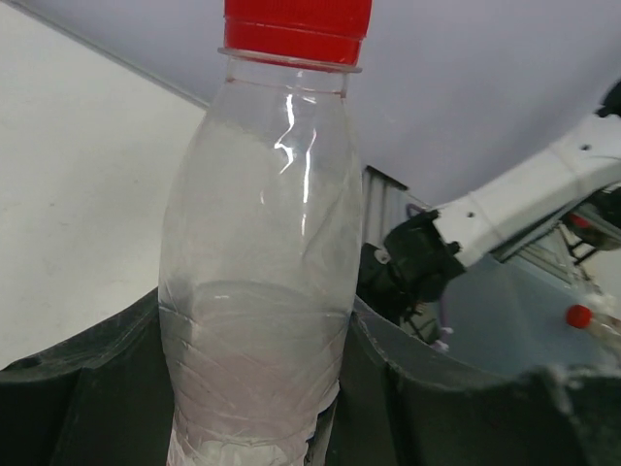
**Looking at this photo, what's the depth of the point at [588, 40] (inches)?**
It's about 24.4 in away.

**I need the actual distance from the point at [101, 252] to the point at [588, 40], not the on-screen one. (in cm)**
About 70.0 cm, straight-line.

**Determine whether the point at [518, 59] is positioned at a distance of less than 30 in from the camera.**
yes

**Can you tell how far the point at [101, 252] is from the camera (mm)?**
Close to 435 mm.

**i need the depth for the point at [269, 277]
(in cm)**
Its depth is about 9.4 cm.

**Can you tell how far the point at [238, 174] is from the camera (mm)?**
I'd estimate 92 mm.

